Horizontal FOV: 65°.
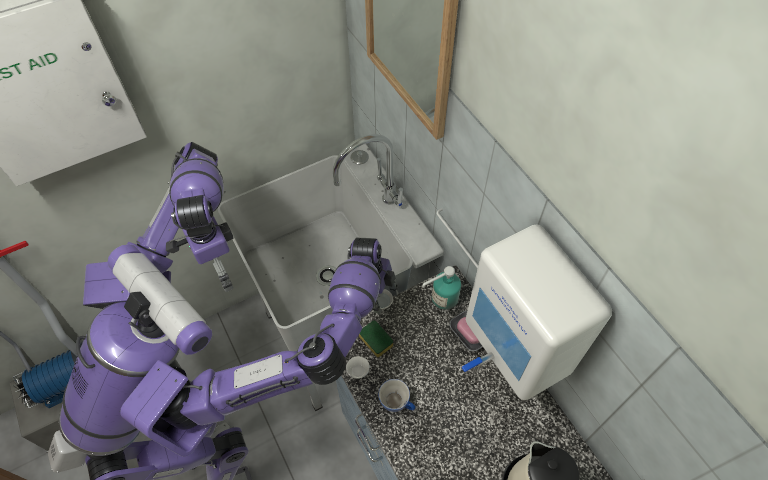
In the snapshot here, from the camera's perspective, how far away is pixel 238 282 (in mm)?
2760

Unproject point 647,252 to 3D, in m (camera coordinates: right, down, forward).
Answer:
(0.484, 0.023, 1.119)

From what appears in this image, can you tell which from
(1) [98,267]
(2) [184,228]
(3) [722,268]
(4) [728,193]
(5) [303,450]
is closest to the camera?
(4) [728,193]

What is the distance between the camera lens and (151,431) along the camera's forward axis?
1.357 m

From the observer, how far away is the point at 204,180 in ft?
4.622

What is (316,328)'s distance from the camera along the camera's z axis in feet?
6.525

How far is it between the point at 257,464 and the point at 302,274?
0.822 metres

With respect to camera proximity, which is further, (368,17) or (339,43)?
(339,43)

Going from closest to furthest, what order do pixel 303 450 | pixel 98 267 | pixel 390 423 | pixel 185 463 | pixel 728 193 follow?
pixel 728 193 < pixel 98 267 < pixel 390 423 < pixel 185 463 < pixel 303 450

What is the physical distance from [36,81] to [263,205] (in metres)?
0.932

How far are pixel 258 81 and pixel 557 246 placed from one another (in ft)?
3.688

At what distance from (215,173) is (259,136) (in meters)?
0.721

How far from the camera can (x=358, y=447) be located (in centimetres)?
251.6

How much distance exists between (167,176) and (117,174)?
16.5 centimetres

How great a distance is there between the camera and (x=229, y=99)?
76.96 inches

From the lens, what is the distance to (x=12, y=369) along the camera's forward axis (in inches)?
95.17

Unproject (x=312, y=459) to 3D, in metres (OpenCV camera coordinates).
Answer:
(-0.293, 0.898, 2.490)

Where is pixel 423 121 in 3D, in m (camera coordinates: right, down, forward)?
(0.109, -0.328, 1.687)

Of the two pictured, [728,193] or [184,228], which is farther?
[184,228]

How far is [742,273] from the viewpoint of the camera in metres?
0.938

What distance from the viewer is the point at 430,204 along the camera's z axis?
1.980 m

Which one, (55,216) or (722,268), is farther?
(55,216)

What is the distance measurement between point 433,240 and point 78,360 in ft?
3.642
